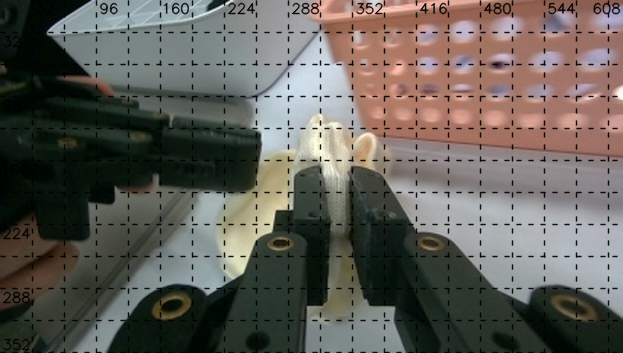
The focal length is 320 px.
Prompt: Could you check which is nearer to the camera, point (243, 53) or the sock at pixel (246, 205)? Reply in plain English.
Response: Looks like the sock at pixel (246, 205).

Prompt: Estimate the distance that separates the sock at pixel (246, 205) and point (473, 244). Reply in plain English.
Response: Roughly 113 millimetres in a straight line.

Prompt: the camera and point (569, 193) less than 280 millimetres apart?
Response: Yes

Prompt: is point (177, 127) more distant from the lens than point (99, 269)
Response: No

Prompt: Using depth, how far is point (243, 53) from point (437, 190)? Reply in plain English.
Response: It comes to 179 millimetres.

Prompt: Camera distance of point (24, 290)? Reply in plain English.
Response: 141 millimetres from the camera.

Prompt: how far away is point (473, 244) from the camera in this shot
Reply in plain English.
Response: About 142 millimetres from the camera.

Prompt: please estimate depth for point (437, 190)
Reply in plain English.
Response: The camera is 165 millimetres from point (437, 190).

